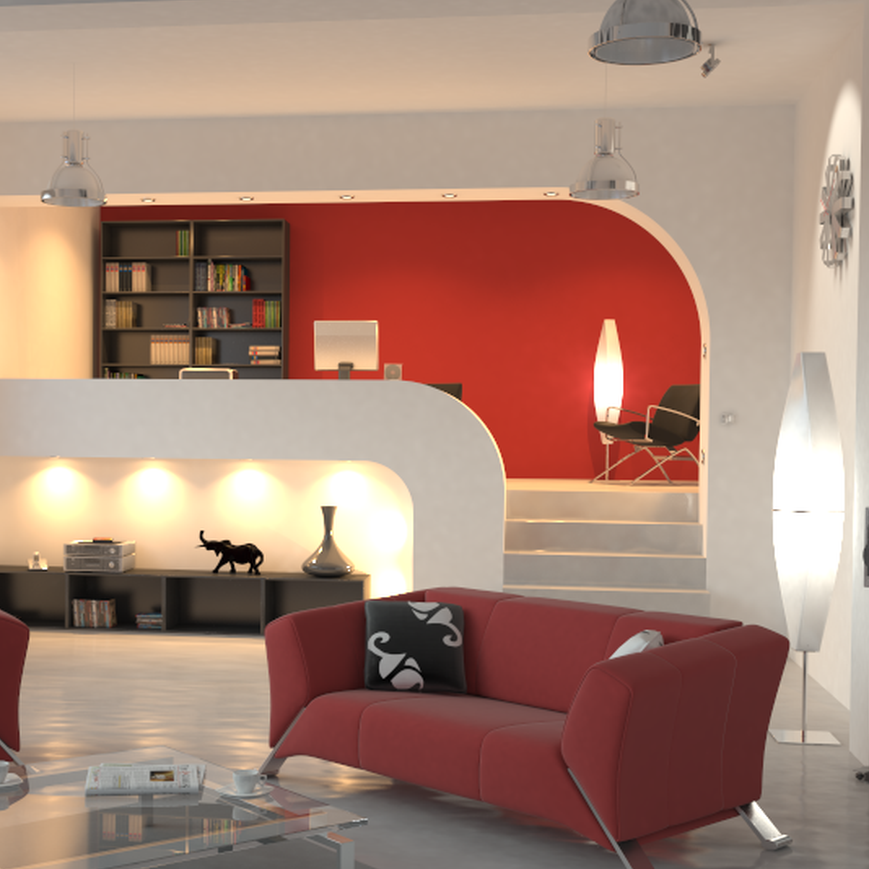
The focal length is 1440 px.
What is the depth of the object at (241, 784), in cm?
438.1
